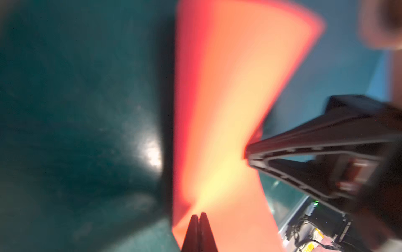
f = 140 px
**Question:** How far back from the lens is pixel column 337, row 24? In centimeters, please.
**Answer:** 15 cm

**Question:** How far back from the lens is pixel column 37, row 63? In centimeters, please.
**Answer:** 4 cm

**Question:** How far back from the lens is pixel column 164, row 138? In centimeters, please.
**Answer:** 8 cm

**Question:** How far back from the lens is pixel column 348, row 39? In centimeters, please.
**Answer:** 18 cm

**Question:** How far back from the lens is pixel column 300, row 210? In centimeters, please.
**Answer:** 35 cm

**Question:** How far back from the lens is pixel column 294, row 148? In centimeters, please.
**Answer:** 10 cm

